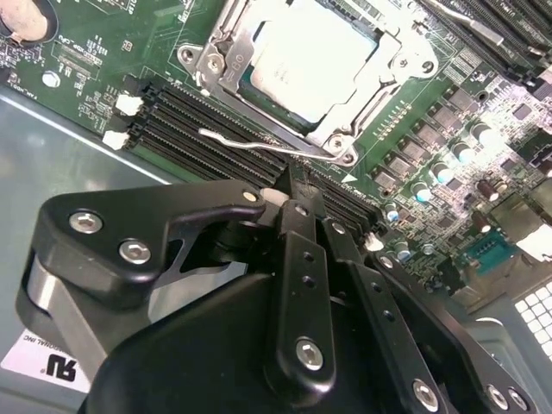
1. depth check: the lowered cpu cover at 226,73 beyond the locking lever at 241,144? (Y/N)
N
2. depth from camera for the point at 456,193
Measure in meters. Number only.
0.191
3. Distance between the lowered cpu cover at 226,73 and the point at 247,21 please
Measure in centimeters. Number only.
2.4
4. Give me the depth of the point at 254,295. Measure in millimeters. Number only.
80
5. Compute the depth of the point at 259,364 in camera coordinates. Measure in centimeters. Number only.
6.4
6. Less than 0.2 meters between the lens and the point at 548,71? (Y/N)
Y
